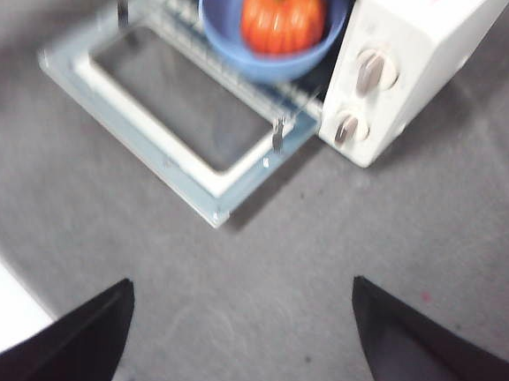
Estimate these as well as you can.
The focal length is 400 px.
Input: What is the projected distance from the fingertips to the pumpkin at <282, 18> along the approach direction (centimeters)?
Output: Roughly 28.4 cm.
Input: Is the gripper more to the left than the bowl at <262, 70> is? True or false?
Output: True.
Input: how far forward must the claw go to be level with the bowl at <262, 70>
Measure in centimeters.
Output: Roughly 27.6 cm.
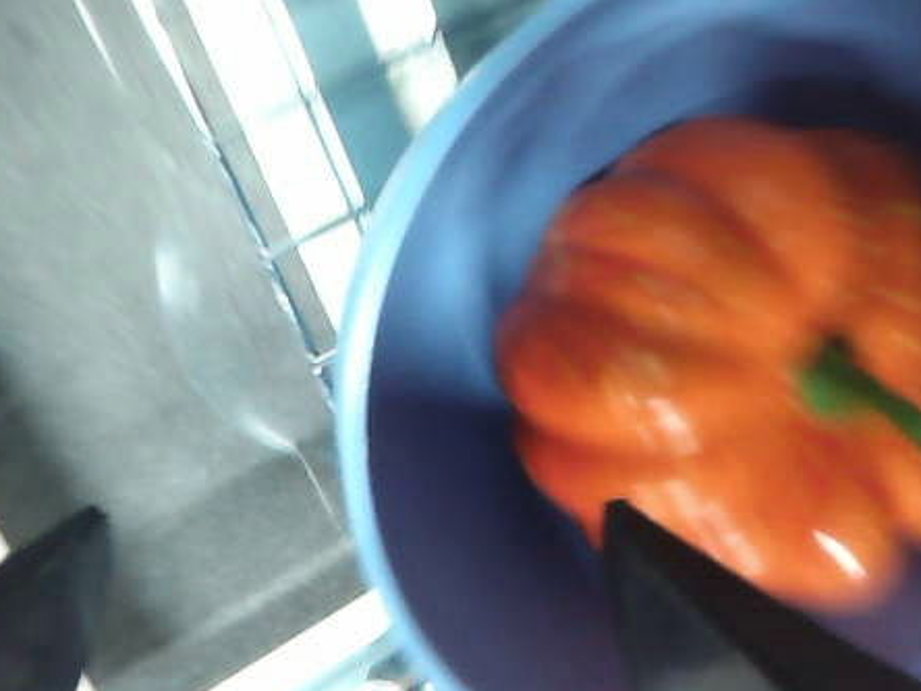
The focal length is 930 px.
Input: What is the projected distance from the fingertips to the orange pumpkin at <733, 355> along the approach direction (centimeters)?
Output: Roughly 5.2 cm.
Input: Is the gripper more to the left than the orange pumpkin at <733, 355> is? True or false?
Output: True.
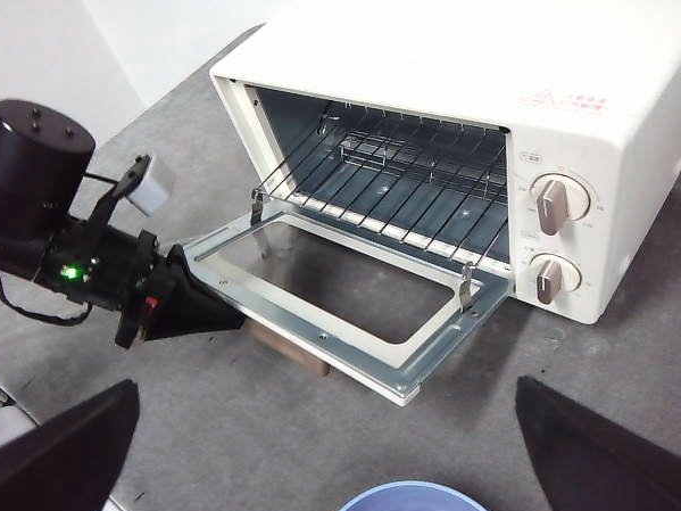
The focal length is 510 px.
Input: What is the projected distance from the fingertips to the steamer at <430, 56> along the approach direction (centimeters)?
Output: Roughly 30.2 cm.
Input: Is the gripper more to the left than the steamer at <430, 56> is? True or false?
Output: True.
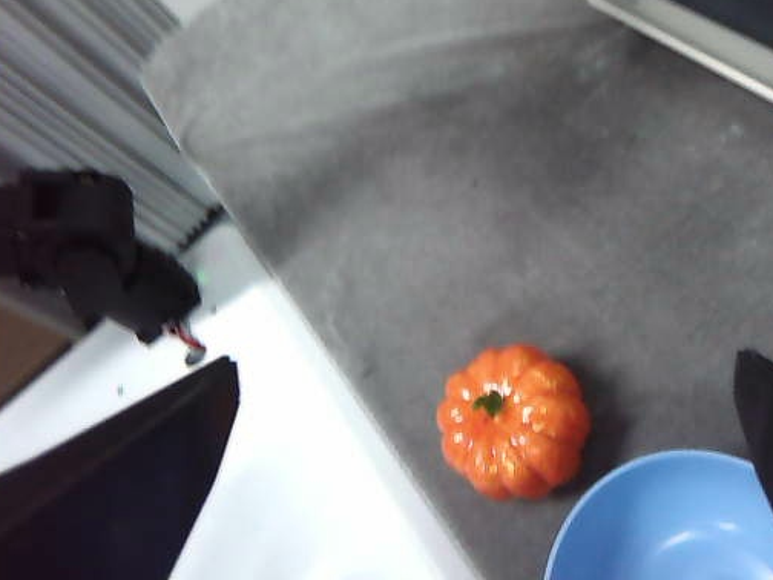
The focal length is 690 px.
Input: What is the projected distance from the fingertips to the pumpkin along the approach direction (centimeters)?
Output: Roughly 19.0 cm.
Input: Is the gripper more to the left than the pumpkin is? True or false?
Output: True.
